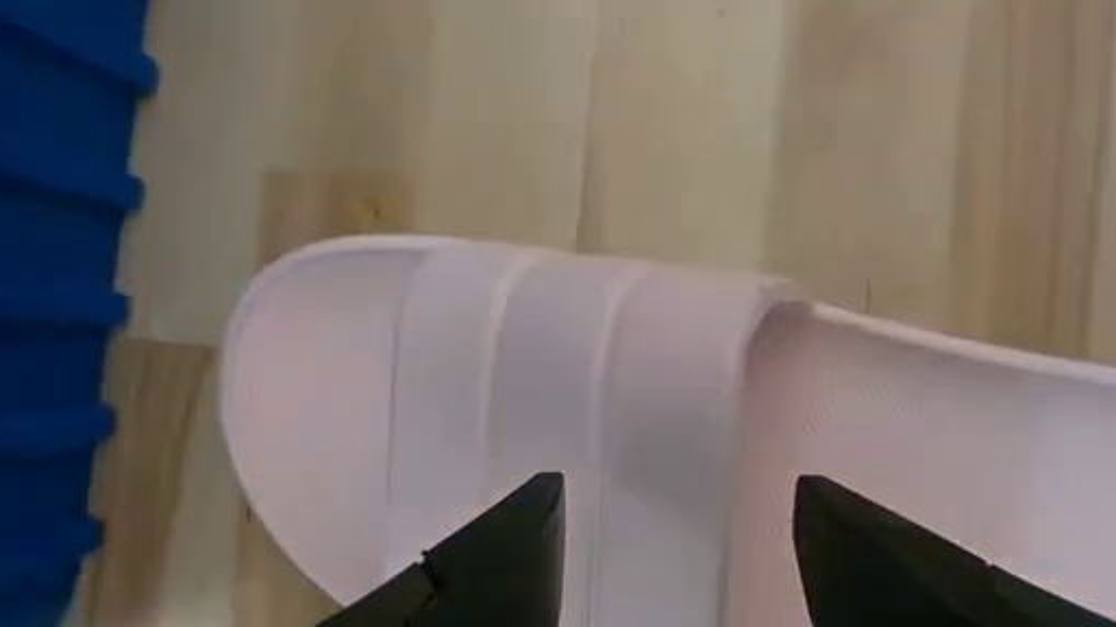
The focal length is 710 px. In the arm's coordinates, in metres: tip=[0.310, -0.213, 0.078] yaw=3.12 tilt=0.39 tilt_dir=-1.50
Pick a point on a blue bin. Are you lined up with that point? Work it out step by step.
Blue bin: pixel (33, 68)
Going straight down, the gripper lands at: (676, 482)
Gap right in the picture ≈ -0.146 m
Gap up in the picture ≈ 0.093 m
Picture right, in the arm's axes = (cos(yaw), sin(yaw)) = (cos(3.12), sin(3.12)) = (-1.000, 0.022)
Picture up, in the arm's axes = (-sin(yaw), cos(yaw)) = (-0.022, -1.000)
Move = gap right × picture right + gap up × picture up = -0.146 × (-1.000, 0.022) + 0.093 × (-0.022, -1.000) = (0.144, -0.096) m
Goal = tip + move = (0.310, -0.213) + (0.144, -0.096) = (0.454, -0.309) m
Distance to move = √(0.144² + (-0.096)²) = 0.173 m
Lined up (within 0.02 m)? 0.173 ≥ 0.02, so no
